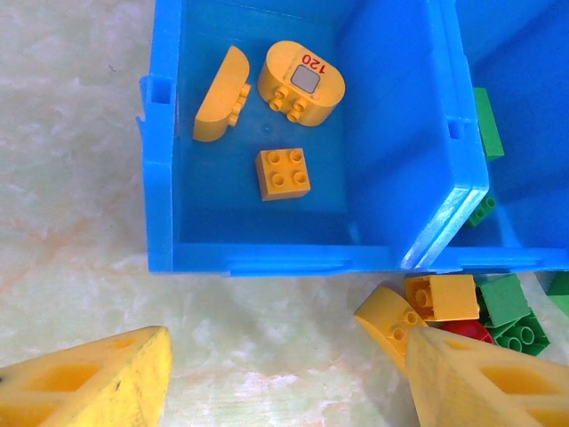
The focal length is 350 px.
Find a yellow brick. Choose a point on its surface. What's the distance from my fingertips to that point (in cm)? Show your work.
Where the fingertips would meet: at (288, 322), depth ≈ 9.5 cm
Yellow brick: at (281, 168), depth ≈ 24.5 cm
Forward = object depth - fingertip depth = 24.5 - 9.5 = 15.0 cm
Right of the fingertips ≈ -0.3 cm
Down from the fingertips ≈ -6.1 cm
Distance = √(forward² + right² + down²) = √(15.0² + (-0.3)² + (-6.1)²) = 16.2 cm
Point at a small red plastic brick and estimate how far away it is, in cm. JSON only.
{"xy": [467, 328], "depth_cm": 26.1}
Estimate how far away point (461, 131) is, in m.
0.179
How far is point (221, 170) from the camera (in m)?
0.252
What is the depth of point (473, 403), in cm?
6.2
